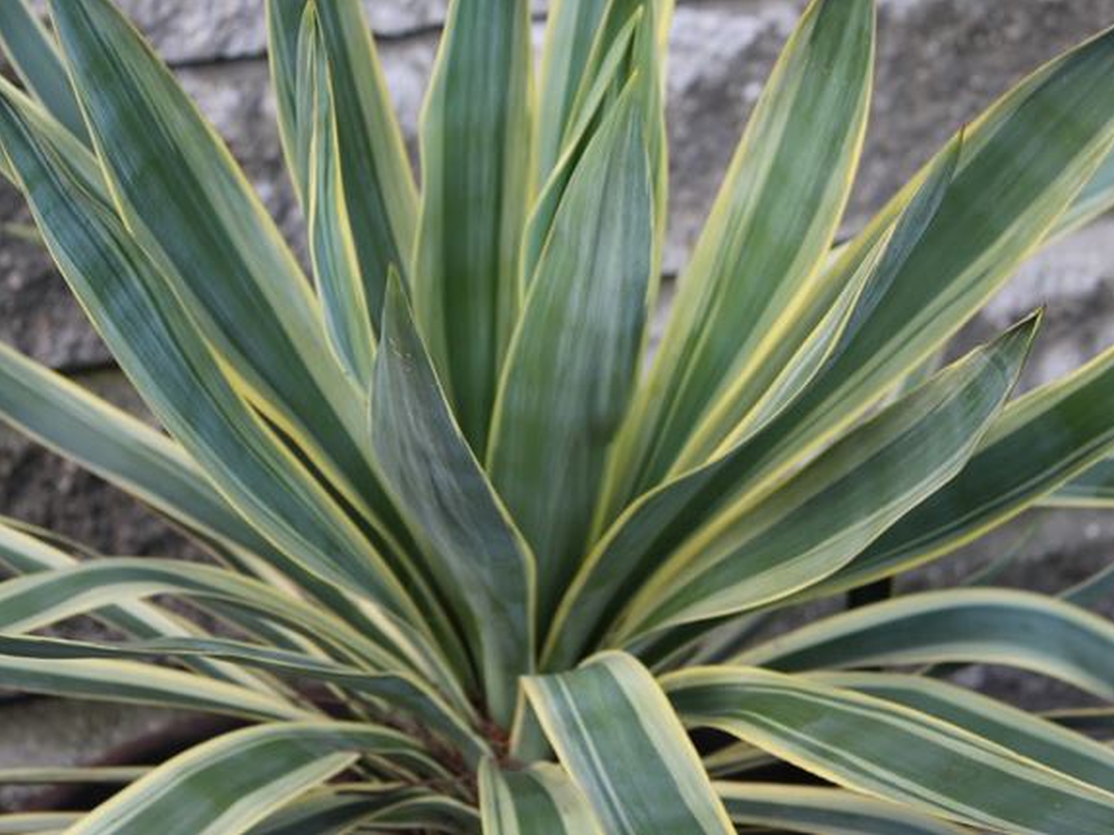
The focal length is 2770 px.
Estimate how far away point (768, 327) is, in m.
1.430
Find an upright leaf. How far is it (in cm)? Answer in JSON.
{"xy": [207, 229], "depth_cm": 140.7}
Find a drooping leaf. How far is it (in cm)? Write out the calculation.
Location: (834, 495)
Edges: (614, 634), (1035, 329)
Apparent span = √((1035 − 614)² + (634 − 329)²) = 520 px
True span ≈ 25.7 cm
Depth = focal length × true span ÷ apparent span = 2770 × 25.7 ÷ 520 = 136.9 cm
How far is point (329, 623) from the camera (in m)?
1.480
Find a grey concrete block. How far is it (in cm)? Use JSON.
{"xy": [915, 57], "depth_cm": 195.4}
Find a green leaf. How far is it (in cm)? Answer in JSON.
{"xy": [184, 646], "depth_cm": 124.8}
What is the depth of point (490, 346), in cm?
145.5
